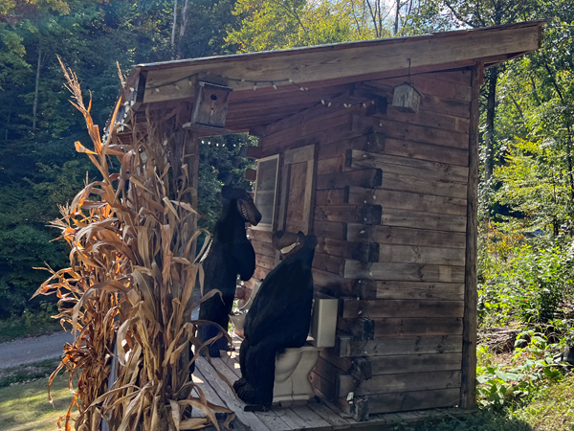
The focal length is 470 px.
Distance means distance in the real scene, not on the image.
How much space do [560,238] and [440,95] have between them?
20.1 feet

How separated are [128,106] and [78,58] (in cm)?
1573

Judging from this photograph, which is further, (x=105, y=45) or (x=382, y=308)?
(x=105, y=45)

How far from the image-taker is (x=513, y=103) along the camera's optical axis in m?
21.0

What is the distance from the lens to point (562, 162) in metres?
10.1

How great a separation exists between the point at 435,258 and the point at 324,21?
20.1m

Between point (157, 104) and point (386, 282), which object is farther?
point (386, 282)

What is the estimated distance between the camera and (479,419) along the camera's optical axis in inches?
168

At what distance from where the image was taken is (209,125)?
2998mm

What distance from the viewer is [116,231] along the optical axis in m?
3.06

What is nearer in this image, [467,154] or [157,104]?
[157,104]

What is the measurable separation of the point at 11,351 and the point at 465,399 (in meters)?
10.3

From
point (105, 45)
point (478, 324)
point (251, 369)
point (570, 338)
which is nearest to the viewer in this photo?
point (251, 369)

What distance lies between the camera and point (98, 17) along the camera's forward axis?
1841 centimetres

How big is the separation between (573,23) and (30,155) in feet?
53.9

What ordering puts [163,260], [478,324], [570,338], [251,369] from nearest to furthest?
[163,260], [251,369], [570,338], [478,324]

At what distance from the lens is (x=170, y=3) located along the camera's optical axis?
22594 millimetres

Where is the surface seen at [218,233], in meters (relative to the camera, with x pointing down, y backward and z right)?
(0.18, -4.74, -0.70)

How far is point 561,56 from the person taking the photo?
11.6m

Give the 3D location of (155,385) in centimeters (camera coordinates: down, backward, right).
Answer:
(105, -287, -81)

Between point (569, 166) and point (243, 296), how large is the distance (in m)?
7.78

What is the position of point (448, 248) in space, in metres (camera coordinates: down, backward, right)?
(0.32, -4.48, 1.55)

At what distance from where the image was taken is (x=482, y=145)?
1684 centimetres
